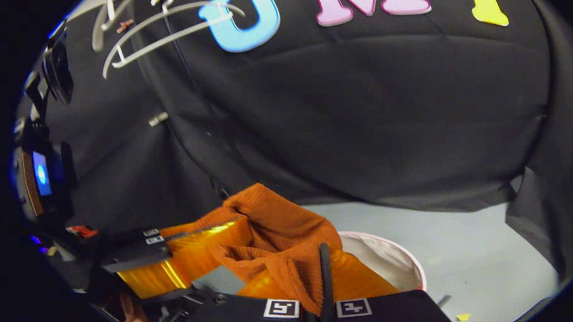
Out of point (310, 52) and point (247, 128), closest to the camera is point (310, 52).
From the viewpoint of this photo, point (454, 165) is 64.1 cm away.
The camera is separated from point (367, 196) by 93.1 cm.
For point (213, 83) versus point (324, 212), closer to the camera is point (213, 83).
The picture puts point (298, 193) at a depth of 107.7 cm.
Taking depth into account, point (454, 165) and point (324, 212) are 78.7 cm apart.
